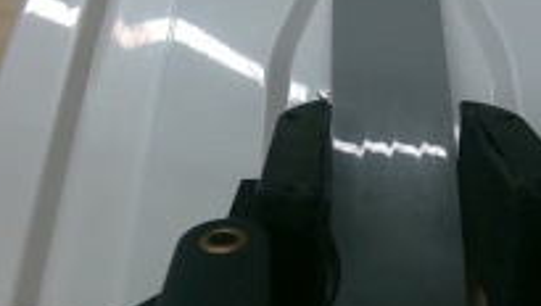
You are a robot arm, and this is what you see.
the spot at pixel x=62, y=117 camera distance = 0.143 meters.
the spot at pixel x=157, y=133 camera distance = 0.142 meters.
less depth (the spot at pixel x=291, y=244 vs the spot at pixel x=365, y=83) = The spot at pixel x=291, y=244.
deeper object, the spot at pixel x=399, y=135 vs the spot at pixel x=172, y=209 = The spot at pixel x=172, y=209.
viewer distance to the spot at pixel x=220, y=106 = 0.143 meters.
